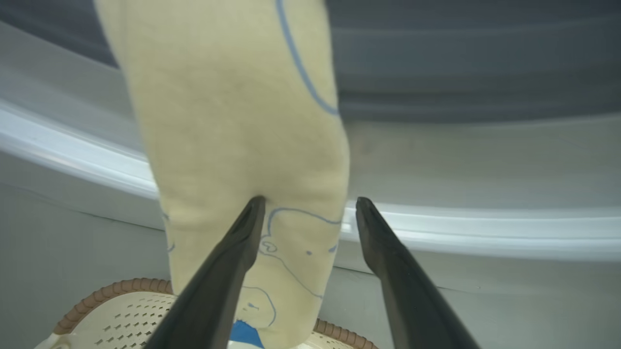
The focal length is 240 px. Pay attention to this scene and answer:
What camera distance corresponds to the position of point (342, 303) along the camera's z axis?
345 millimetres

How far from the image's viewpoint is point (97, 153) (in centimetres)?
13.0

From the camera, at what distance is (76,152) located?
12.7 cm

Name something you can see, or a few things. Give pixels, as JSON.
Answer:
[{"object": "clothes", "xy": [242, 121]}]
